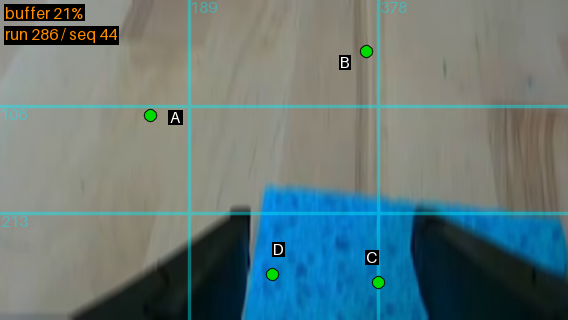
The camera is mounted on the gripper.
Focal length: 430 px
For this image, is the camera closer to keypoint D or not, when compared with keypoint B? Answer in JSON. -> {"answer": true}
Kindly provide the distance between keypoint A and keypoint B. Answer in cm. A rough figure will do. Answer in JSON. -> {"answer_cm": 10}
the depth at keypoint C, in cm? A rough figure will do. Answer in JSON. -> {"answer_cm": 14}
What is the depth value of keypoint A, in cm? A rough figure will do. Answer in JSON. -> {"answer_cm": 19}
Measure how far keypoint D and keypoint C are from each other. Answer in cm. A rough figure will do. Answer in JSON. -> {"answer_cm": 3}
